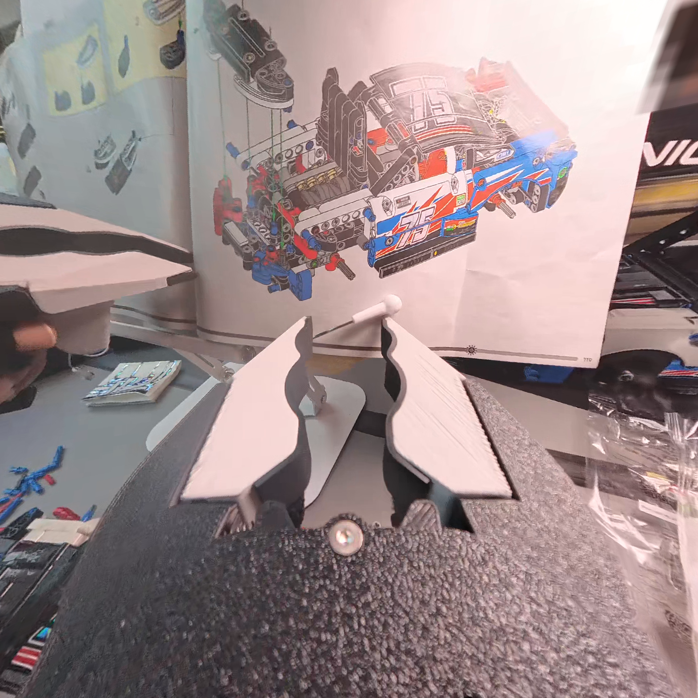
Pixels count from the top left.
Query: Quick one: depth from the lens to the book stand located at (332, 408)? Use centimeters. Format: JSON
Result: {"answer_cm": 34.7}
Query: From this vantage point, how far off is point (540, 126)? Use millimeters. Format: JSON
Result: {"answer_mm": 148}
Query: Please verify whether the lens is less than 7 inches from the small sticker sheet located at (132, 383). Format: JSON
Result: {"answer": false}
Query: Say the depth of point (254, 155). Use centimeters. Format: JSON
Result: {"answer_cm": 14.1}
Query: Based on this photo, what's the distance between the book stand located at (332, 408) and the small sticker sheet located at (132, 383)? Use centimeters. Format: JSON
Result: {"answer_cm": 29.4}
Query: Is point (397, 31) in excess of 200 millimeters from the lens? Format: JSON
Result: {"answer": false}
